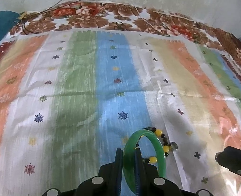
pixel 223,51 depth (from camera) (centimetres) ... 74.8
pixel 138,156 camera depth (centimetres) ... 10.5
d_depth(pixel 34,150, pixel 186,195) (centimetres) ... 16.3
pixel 231,83 to pixel 34,150 dist (centimetres) ... 73.9
less depth (pixel 128,178 vs pixel 231,83) ... pixel 128,178
